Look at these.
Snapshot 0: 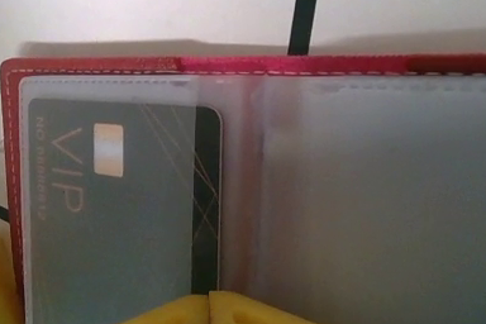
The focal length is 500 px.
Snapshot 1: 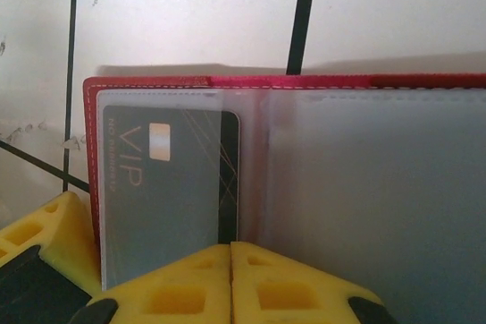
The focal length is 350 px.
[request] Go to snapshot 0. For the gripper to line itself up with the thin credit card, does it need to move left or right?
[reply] left
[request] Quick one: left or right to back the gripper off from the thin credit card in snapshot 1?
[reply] right
